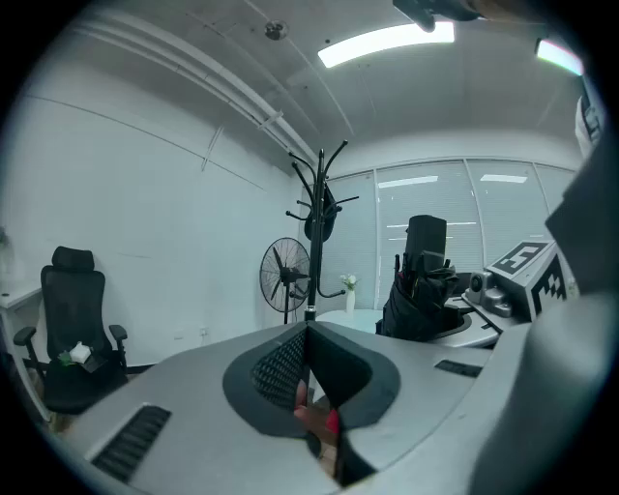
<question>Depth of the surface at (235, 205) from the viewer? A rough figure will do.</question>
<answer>around 1.6 m</answer>
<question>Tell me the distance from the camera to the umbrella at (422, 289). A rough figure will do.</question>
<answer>around 0.1 m</answer>
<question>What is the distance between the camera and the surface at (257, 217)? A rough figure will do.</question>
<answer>around 1.9 m</answer>
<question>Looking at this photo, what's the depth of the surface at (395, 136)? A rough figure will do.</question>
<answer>around 1.6 m</answer>
